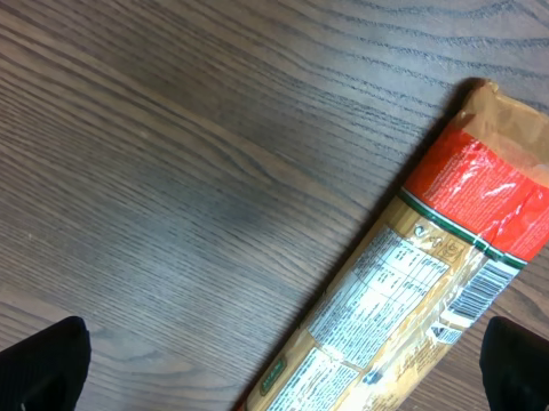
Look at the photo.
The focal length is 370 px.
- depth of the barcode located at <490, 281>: 202 millimeters
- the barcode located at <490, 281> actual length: 39 millimeters
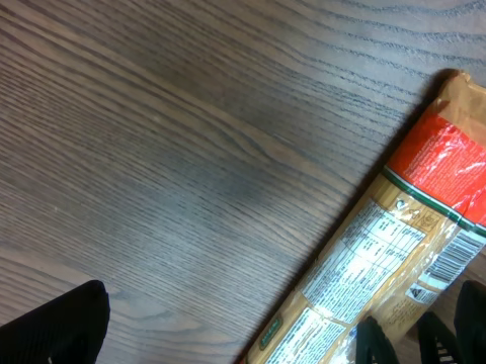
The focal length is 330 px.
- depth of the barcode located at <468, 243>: 200 millimeters
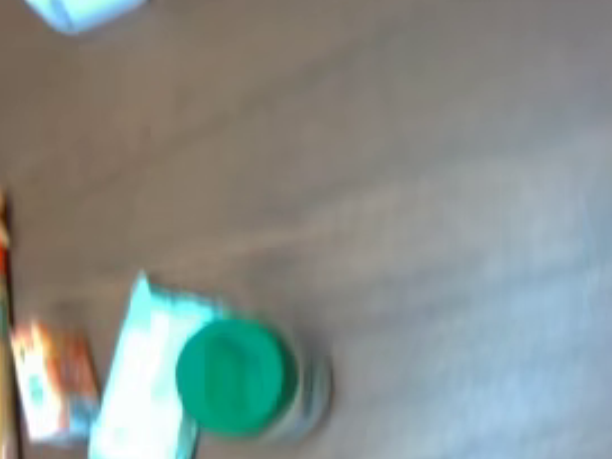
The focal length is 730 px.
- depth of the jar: 390 millimeters
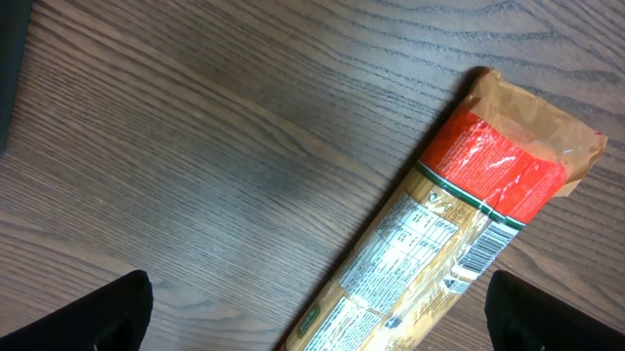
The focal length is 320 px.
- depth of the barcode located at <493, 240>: 202 millimeters
